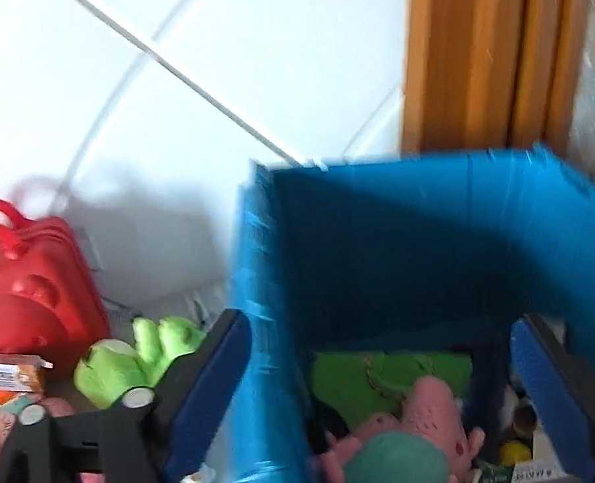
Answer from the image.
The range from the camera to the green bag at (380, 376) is 470 millimetres.
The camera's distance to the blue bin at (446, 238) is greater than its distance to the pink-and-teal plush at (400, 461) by 271 millimetres.
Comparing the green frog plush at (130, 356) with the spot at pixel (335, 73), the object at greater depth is the spot at pixel (335, 73).
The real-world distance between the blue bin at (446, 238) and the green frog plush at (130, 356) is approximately 453 millimetres.
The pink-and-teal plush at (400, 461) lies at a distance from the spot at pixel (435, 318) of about 373 millimetres.
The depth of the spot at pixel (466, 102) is 679 millimetres.
